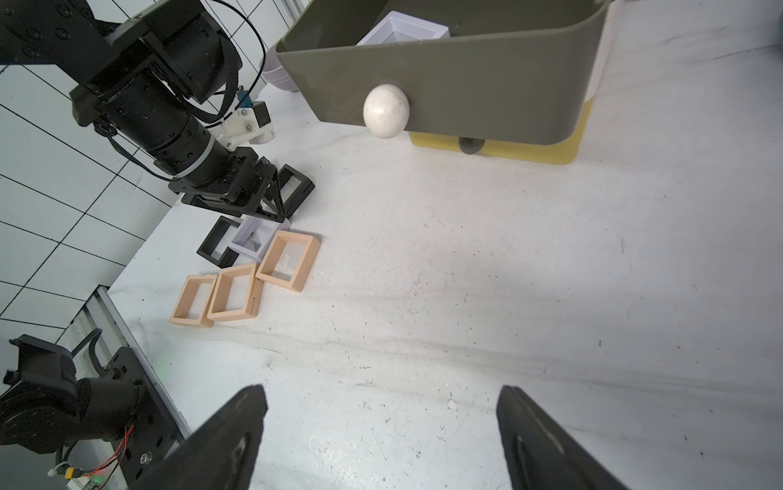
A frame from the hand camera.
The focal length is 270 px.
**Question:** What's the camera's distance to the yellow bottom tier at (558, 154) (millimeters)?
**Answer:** ~287 mm

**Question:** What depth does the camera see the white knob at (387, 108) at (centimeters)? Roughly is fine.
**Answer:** ~16 cm

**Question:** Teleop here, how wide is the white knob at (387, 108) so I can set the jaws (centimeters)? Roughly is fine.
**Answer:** ~3 cm

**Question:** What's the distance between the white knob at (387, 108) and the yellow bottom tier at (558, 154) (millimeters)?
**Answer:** ~223 mm

